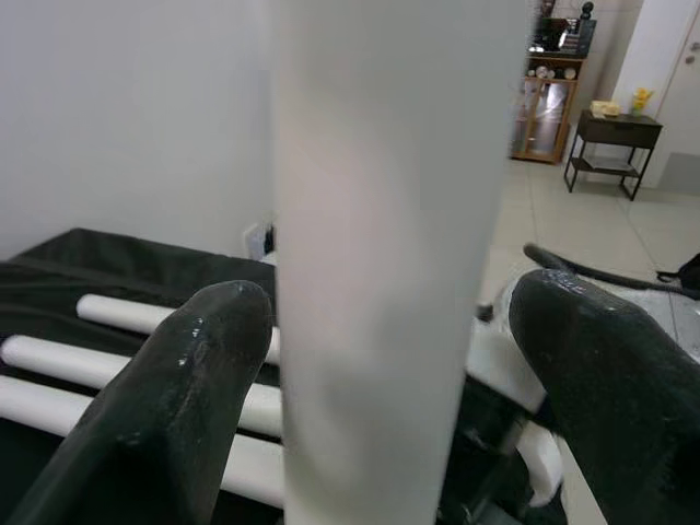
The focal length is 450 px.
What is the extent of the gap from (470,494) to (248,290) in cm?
11.1

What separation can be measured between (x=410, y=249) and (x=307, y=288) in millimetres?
19

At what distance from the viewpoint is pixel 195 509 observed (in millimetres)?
63

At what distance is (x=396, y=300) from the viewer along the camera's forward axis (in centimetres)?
7.4

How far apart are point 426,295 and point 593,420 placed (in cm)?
3.4

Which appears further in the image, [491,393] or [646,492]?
[491,393]

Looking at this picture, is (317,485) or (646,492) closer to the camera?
(646,492)

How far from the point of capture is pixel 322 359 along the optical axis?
81 millimetres

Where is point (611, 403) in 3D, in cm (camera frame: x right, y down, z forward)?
(3.8, 2.1, 6.9)

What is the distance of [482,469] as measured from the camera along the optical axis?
153 mm

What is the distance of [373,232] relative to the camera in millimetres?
69

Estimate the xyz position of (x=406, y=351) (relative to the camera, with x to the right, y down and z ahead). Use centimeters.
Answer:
(0.7, 1.5, 7.8)

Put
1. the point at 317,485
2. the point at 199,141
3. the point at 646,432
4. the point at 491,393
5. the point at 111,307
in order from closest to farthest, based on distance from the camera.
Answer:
the point at 646,432
the point at 317,485
the point at 491,393
the point at 111,307
the point at 199,141

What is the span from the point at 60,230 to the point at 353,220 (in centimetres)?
66.9

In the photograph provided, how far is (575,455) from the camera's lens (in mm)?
80

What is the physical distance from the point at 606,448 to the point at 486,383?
8.6 cm

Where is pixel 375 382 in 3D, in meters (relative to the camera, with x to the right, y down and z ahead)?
(0.002, 0.021, 0.080)

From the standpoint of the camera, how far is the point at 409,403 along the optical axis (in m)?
0.084

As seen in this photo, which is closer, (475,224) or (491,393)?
(475,224)

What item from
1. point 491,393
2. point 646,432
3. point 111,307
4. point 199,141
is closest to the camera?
point 646,432

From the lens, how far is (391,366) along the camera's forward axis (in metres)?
0.079

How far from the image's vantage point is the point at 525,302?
0.096 m
